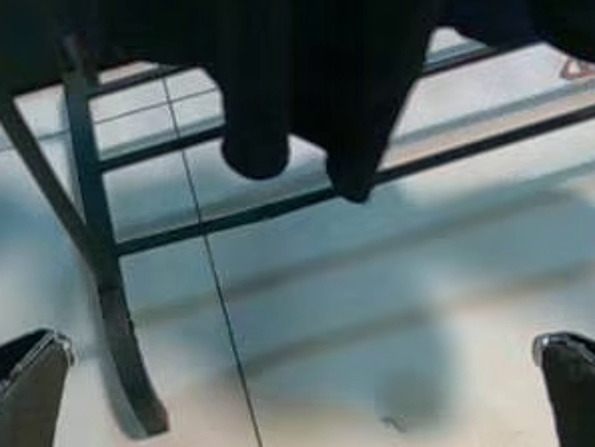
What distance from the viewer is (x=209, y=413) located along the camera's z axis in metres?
0.880

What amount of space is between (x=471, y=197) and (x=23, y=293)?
1.799ft

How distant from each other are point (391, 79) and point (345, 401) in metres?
0.473

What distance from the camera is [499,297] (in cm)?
90.6

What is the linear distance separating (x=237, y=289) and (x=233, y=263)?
3.4 cm

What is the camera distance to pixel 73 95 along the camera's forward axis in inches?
36.78

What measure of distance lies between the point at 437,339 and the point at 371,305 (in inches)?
3.20

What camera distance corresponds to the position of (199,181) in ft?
3.347

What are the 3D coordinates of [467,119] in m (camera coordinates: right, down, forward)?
(0.212, -0.131, 1.032)

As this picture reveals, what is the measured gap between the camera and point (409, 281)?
0.922m

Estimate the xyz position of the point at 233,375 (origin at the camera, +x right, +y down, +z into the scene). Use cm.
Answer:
(-7.2, 16.8, 89.9)

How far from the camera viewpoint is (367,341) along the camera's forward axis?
0.898 m

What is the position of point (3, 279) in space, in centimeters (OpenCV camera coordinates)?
(-36.2, 6.9, 98.0)

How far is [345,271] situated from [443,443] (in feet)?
0.711

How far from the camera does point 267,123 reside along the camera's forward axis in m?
0.535

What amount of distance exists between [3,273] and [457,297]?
54.4 centimetres

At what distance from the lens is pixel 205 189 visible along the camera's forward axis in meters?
1.015

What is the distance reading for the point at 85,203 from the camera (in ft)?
2.834
